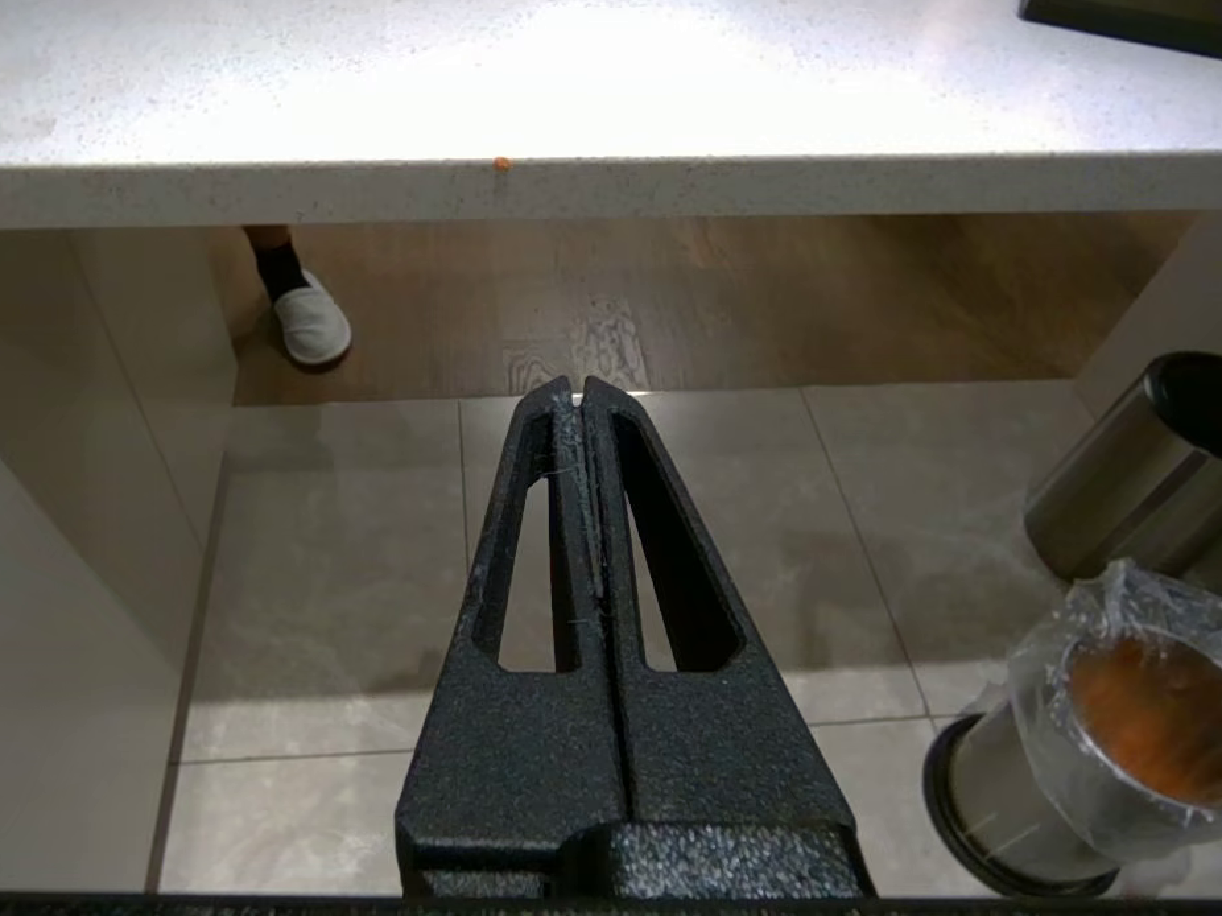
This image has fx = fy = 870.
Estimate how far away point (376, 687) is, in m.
1.164
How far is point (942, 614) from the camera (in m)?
1.269
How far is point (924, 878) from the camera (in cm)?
102.4
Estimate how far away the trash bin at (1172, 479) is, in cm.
110.3
